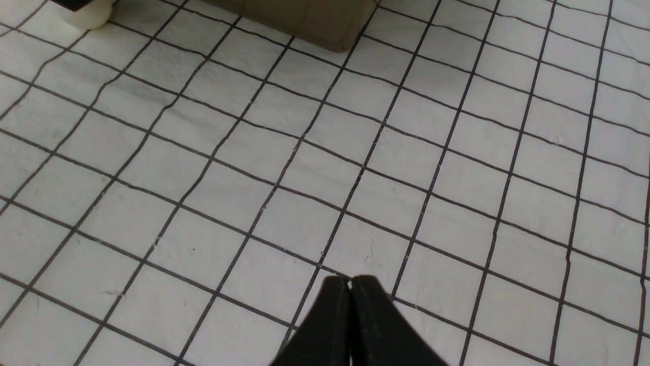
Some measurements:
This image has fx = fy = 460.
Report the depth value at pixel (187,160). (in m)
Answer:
Looks like 0.309 m.
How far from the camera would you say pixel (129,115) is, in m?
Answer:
It's roughly 0.323 m from the lens.
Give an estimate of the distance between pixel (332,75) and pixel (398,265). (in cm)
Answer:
That's roughly 15.8 cm.
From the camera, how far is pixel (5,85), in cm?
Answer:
32.6 cm, roughly.
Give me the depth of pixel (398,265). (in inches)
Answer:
Its depth is about 11.3 in.
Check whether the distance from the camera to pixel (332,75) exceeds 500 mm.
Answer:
no
